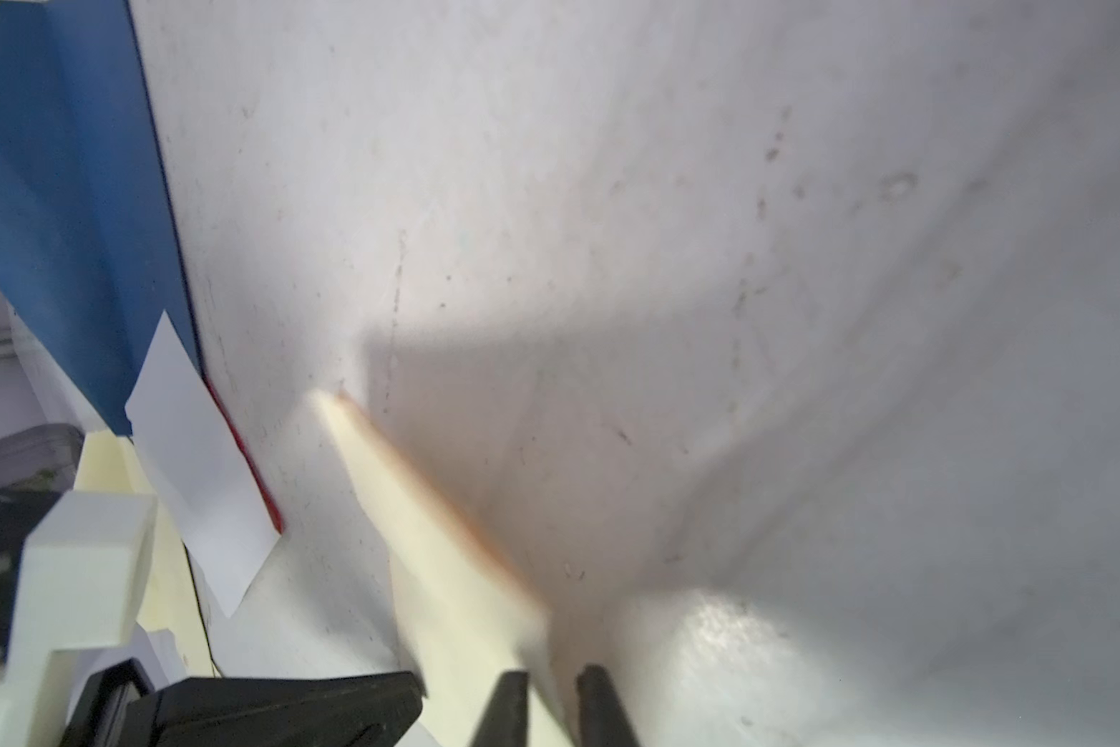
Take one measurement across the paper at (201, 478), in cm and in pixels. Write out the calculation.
Real size ≈ 12.7 cm
Endpoints: (141, 368), (255, 575)
Size in pixels = √((255 − 141)² + (575 − 368)²) = 236 px
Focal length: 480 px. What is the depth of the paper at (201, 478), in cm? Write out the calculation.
Depth = focal length × real size / size in pixels = 480 × 12.7 / 236 = 25.8 cm
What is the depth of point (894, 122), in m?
0.065
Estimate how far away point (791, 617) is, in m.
0.092
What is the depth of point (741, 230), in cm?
7.9
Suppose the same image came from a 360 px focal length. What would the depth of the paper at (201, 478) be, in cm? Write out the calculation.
Depth = focal length × real size / size in pixels = 360 × 12.7 / 236 = 19.4 cm
